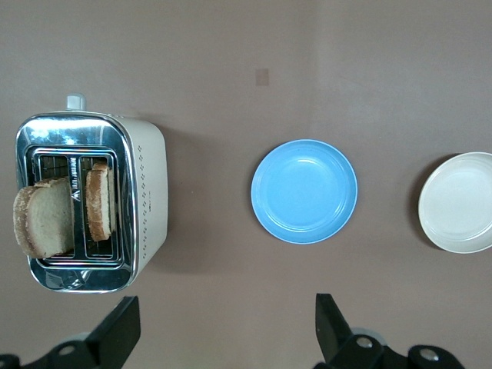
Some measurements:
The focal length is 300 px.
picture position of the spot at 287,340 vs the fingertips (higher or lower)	lower
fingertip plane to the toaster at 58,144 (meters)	0.22
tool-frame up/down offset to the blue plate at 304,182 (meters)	up: 0.04
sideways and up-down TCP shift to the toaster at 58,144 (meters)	left: 0.23 / up: 0.10
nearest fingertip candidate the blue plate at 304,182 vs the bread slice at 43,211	bread slice
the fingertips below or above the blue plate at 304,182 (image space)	below
